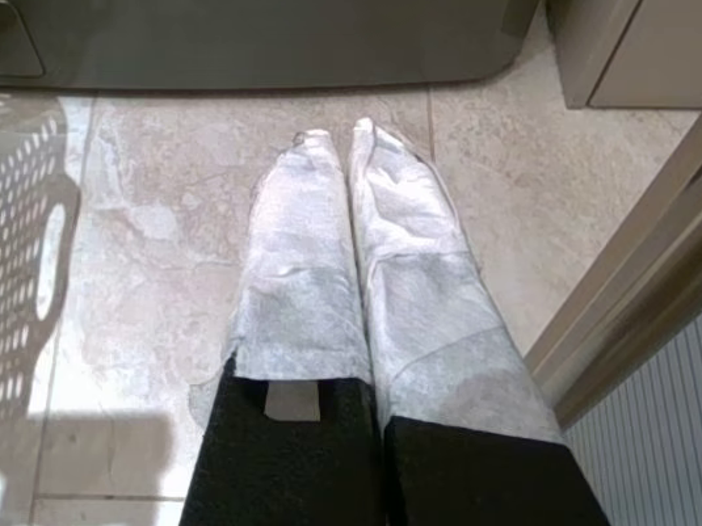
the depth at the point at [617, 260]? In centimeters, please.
45.4 centimeters.
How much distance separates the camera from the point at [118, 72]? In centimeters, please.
78.0 centimeters.
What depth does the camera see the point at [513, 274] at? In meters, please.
0.770 meters.
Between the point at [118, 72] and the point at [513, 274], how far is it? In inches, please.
15.9 inches.
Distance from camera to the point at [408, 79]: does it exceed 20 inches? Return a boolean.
True
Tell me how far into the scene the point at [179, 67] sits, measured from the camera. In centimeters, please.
77.4 centimeters.
